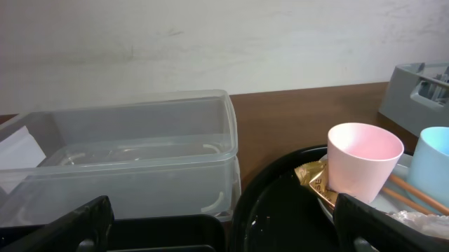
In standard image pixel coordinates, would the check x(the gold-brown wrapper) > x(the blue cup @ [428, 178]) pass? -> no
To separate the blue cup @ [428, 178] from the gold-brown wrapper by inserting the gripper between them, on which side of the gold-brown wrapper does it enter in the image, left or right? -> right
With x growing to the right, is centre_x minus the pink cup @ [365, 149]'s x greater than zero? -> no
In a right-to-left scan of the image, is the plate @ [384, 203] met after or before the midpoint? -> before
